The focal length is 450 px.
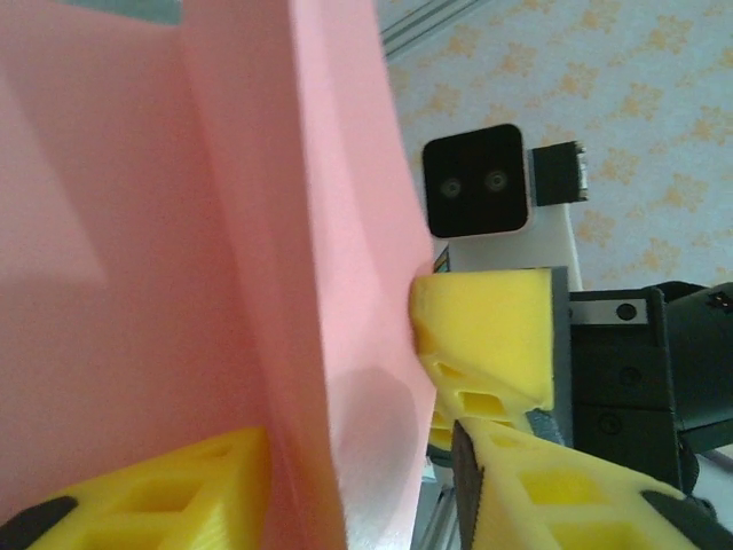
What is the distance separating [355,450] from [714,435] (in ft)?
0.635

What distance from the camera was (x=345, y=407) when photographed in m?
0.083

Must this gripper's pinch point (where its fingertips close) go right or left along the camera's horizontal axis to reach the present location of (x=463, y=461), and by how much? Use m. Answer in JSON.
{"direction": "right", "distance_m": 0.017}

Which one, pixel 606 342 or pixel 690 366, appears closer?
pixel 606 342

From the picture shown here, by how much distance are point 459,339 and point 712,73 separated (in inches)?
28.55

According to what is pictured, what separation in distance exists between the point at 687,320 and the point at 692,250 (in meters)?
0.523

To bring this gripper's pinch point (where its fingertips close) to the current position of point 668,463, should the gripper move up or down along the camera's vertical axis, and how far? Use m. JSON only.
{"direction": "down", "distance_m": 0.019}

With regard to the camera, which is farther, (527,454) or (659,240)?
(659,240)

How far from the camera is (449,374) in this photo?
3.92 inches

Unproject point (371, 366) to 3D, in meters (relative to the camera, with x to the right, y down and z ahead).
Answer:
(0.002, 0.017, 0.087)

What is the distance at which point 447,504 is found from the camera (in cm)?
67.2

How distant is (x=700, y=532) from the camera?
0.174 feet

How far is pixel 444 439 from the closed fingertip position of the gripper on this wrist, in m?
0.040

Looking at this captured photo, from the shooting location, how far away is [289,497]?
0.300 ft

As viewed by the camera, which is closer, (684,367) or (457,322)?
(457,322)

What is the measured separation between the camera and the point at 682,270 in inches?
24.23

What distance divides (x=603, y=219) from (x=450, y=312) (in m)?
0.650

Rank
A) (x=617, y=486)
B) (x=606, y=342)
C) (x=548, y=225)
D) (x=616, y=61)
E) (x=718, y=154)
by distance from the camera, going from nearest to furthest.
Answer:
(x=617, y=486)
(x=606, y=342)
(x=548, y=225)
(x=718, y=154)
(x=616, y=61)

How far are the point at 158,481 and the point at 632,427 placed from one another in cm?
13.1

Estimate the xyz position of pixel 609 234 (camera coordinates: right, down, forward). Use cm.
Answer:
(35.9, -6.0, 64.5)

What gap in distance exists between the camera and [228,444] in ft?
0.264

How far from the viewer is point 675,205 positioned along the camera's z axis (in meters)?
0.614

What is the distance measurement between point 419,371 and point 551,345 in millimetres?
30

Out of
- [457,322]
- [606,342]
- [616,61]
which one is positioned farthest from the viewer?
[616,61]

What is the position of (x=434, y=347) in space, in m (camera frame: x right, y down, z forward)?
(0.015, 0.015, 0.095)

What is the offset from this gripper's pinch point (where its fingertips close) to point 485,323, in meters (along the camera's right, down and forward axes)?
(0.026, -0.024, 0.004)

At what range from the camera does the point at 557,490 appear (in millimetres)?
71
